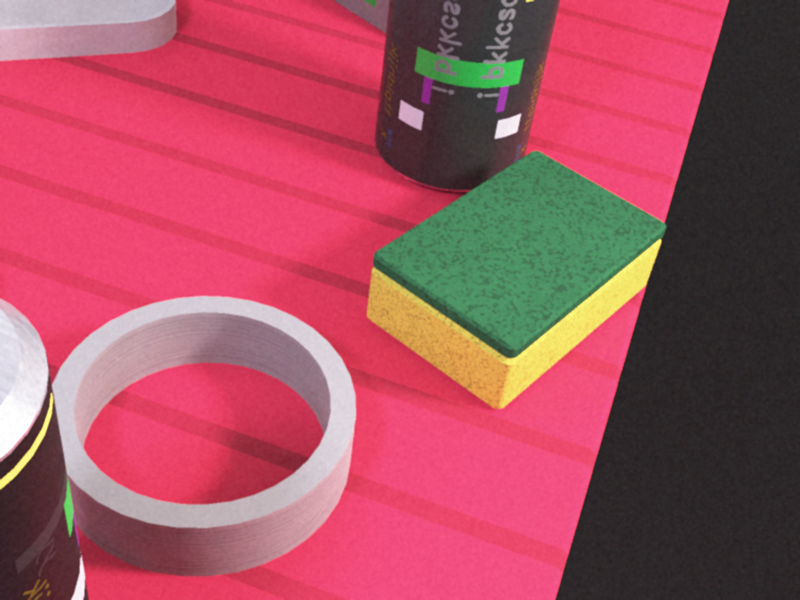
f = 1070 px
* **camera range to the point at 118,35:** 19.5 in
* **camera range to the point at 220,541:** 11.6 in
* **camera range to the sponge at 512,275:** 14.5 in
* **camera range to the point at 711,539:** 55.3 in
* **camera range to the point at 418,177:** 17.4 in
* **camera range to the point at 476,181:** 17.4 in
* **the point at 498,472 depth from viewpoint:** 13.6 in
